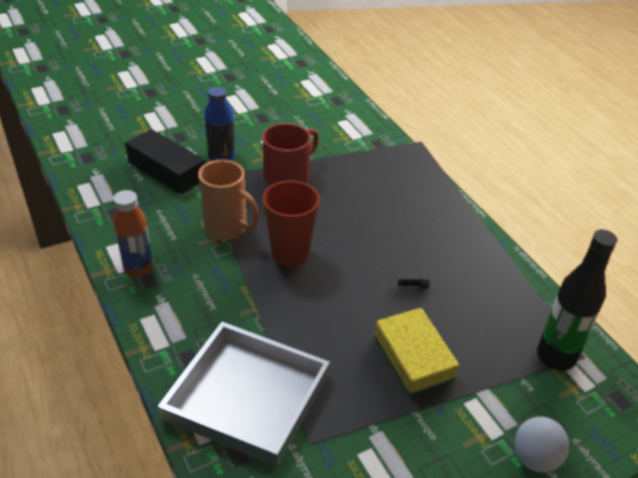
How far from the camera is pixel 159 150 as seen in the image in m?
1.27

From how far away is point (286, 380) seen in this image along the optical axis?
976 mm

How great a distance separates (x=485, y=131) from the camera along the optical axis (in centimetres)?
289.0

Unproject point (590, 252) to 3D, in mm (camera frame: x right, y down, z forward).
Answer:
(339, 16, 880)

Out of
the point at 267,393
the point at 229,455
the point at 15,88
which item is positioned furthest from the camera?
the point at 15,88

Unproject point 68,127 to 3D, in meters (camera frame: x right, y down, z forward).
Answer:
(-0.455, -0.203, 1.389)

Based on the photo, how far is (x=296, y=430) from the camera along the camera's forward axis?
3.009 ft

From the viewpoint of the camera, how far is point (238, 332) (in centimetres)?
100.4

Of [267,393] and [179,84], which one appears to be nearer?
[267,393]

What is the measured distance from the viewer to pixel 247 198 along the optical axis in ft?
3.67

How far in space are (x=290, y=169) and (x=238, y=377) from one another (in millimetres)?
412

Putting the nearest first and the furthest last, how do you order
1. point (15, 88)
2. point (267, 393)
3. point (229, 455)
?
point (229, 455) < point (267, 393) < point (15, 88)

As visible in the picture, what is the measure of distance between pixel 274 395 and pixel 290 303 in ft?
0.55

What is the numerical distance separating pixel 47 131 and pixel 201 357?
63.1 centimetres

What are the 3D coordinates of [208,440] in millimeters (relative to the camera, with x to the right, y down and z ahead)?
(-136, 250, 912)

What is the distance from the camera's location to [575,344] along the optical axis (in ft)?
3.16

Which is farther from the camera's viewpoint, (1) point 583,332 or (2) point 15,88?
(2) point 15,88

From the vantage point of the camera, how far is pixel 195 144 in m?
1.37

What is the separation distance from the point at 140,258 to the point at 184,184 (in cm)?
20.0

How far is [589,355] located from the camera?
1028 mm

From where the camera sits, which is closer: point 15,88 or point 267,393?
point 267,393

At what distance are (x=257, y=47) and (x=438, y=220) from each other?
66.7 centimetres

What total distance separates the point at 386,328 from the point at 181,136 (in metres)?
0.60
